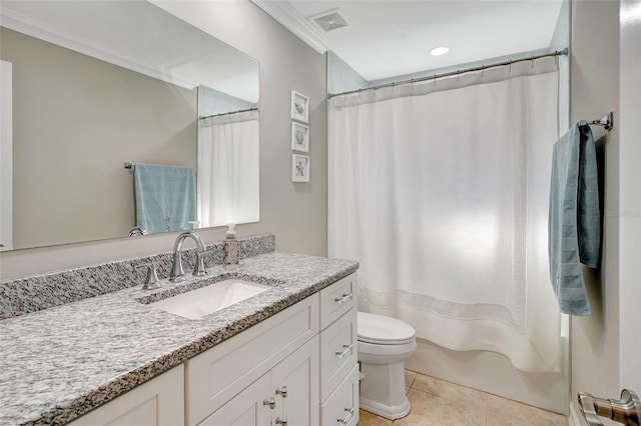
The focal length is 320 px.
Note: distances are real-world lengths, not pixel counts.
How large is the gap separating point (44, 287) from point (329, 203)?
1835 millimetres

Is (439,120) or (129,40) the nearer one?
(129,40)

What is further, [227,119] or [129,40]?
[227,119]

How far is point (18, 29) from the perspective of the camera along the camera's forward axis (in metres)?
0.95

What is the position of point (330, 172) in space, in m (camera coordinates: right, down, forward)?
(0.07, -0.32, 2.53)

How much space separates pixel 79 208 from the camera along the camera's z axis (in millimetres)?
1089

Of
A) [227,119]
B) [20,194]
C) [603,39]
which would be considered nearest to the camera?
[20,194]

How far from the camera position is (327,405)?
4.40 feet

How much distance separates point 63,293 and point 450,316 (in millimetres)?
2047

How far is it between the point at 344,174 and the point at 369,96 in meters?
0.61

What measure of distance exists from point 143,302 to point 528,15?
2650 mm

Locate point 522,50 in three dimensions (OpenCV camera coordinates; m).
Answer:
(1.59, -1.28, 2.53)

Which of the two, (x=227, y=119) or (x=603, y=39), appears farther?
(x=227, y=119)

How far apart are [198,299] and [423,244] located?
1.51 m

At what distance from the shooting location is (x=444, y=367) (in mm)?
2238

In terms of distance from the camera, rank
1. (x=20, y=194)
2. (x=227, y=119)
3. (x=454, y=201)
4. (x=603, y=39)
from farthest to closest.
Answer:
(x=454, y=201) > (x=227, y=119) > (x=603, y=39) > (x=20, y=194)

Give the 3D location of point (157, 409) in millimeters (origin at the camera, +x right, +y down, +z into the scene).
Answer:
(-349, 422, 688)

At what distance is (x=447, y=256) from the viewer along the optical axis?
2123 mm

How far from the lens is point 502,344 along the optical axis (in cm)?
200

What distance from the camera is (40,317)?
2.95 feet

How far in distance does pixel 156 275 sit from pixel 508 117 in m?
2.04

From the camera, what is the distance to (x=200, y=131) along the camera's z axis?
4.94 ft

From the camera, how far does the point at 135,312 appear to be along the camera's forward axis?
93cm
